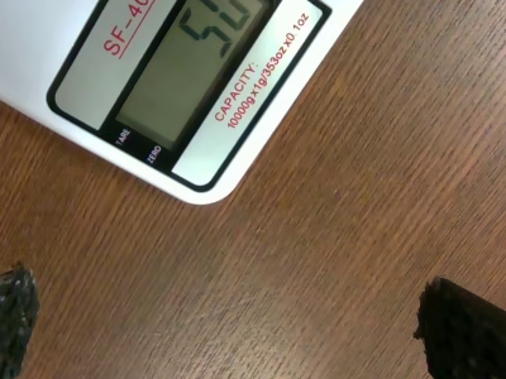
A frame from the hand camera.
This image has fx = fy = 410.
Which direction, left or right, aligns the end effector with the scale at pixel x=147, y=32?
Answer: It's left for the scale at pixel x=147, y=32.
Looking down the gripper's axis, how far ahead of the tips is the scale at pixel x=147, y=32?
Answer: Roughly 4.7 centimeters.
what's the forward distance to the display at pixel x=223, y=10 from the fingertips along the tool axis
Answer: It's 5.1 centimeters.
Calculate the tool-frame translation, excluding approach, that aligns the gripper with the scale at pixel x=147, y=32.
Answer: Move 2.4 centimeters to the left and 5.2 centimeters up.
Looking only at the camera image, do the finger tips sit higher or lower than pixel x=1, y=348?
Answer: In the camera image, the finger tips appear higher than pixel x=1, y=348.
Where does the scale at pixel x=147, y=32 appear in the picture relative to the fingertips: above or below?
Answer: The scale at pixel x=147, y=32 appears above the fingertips in the picture.
